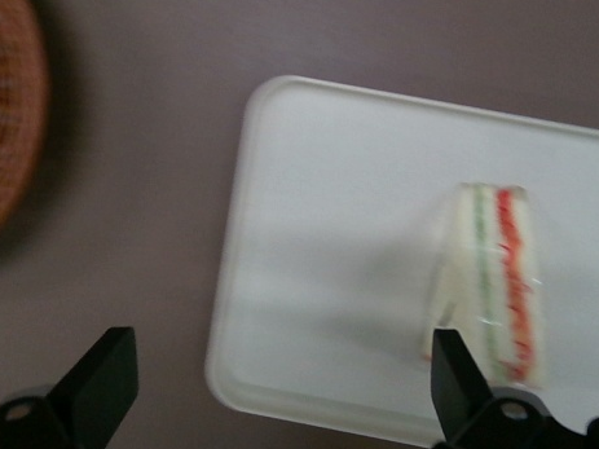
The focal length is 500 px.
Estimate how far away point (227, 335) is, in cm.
39.7
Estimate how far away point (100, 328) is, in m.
0.405
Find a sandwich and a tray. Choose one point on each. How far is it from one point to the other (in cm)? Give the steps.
Sandwich: pixel (496, 277), depth ≈ 37.8 cm
Tray: pixel (349, 194), depth ≈ 38.4 cm
Offset across the image ≈ 12.7 cm
Depth offset = 38.4 - 37.8 = 0.6 cm
Total distance = sqrt(offset across the image^2 + depth offset^2) = sqrt(12.7^2 + 0.6^2) = 12.7 cm
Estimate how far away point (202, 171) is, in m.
0.390
